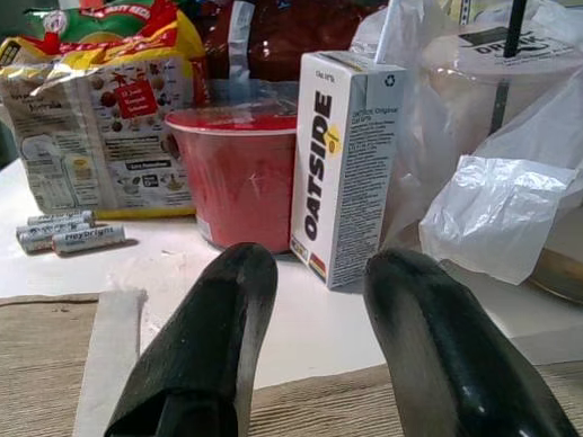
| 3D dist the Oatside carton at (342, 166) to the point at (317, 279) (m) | 0.08 |
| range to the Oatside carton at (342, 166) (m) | 0.23 |
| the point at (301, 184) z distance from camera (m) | 0.27 |
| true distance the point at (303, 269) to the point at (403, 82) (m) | 0.13 |
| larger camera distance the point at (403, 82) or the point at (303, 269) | point at (303, 269) |
